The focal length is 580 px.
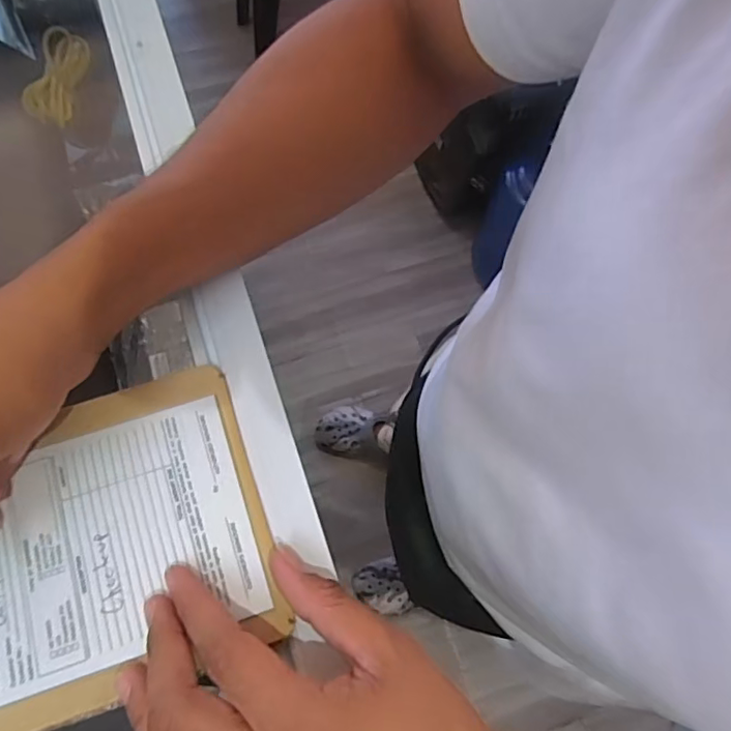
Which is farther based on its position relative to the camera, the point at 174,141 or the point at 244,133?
the point at 174,141

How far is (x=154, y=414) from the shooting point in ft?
0.934

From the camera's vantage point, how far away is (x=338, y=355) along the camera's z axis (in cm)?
143.0

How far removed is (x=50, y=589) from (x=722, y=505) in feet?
0.867

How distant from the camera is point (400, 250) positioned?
1.532 metres

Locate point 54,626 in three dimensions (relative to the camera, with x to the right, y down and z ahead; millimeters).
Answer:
(-138, 116, 251)

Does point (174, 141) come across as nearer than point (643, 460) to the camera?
No

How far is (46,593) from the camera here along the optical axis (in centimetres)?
25.5

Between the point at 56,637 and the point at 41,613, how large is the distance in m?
0.012

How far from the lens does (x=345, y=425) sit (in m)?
1.301

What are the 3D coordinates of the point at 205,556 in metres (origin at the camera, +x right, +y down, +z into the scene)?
(-0.074, 0.088, 0.267)

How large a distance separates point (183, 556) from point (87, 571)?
4.4 cm

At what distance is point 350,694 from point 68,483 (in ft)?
0.527

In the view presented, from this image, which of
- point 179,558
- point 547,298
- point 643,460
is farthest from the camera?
point 179,558

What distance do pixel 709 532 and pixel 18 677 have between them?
0.271 m

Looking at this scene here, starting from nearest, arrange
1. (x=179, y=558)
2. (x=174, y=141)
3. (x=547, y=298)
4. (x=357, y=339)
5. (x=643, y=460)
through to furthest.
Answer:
(x=643, y=460)
(x=547, y=298)
(x=179, y=558)
(x=174, y=141)
(x=357, y=339)

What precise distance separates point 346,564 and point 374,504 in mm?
142

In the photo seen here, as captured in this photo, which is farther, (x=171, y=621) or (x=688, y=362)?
(x=171, y=621)

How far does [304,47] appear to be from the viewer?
0.955 feet

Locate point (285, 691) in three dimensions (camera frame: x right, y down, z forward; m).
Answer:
(-0.030, 0.118, 0.211)

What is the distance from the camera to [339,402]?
138.8 cm

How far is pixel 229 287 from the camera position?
313 millimetres

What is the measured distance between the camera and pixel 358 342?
56.92 inches
